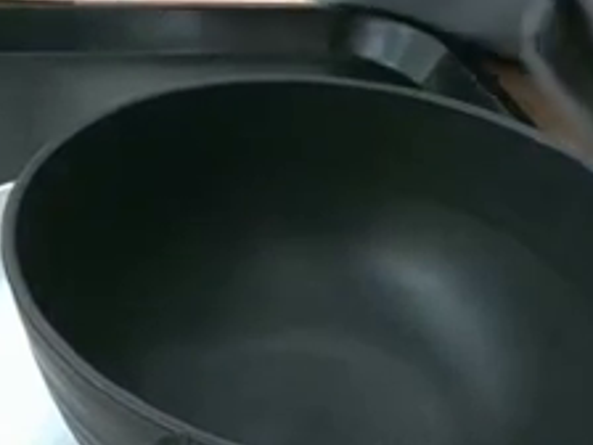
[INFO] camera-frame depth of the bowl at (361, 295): 259 millimetres
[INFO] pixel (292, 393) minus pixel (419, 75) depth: -230 millimetres
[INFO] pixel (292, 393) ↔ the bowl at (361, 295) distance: 39 millimetres
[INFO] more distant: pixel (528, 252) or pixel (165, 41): pixel (165, 41)
